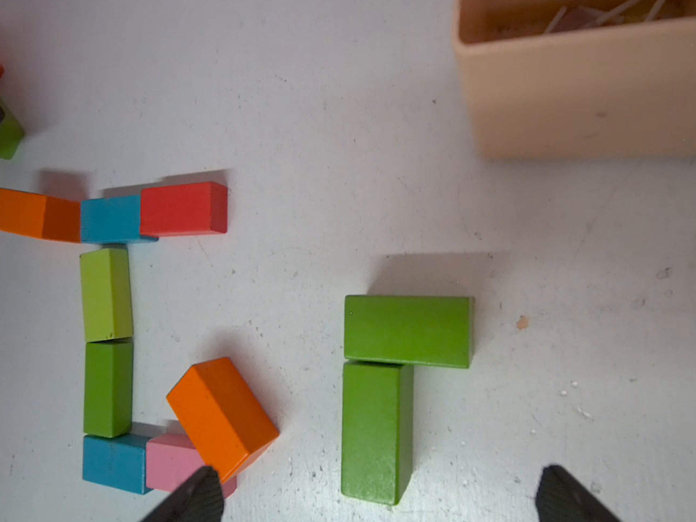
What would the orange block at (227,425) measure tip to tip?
0.062 metres.
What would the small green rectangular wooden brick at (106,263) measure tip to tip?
0.060 metres.
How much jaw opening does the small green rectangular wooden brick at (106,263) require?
0.033 metres.
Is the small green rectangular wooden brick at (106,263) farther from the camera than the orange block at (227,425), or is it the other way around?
The small green rectangular wooden brick.
